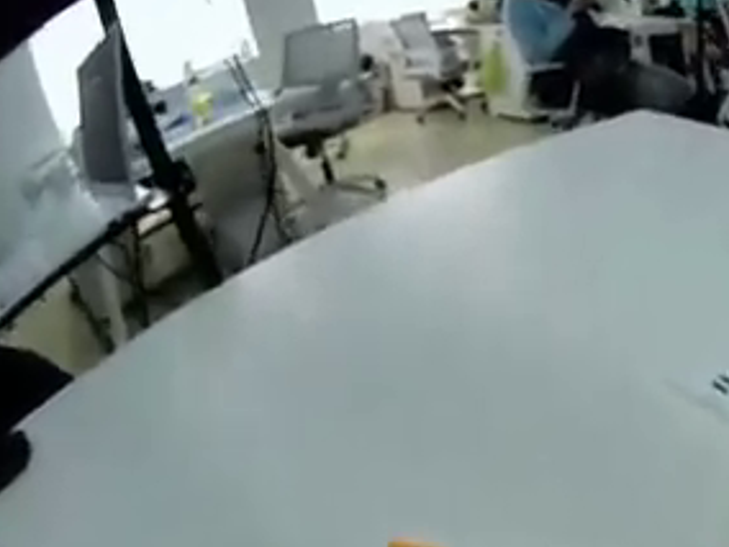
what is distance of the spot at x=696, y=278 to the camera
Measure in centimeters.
40.8cm
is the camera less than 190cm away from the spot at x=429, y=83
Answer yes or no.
No
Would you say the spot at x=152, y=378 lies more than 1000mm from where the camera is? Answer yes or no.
No
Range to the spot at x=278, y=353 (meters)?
0.468m
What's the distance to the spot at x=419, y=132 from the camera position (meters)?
3.972m
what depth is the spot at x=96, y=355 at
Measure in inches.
93.1in
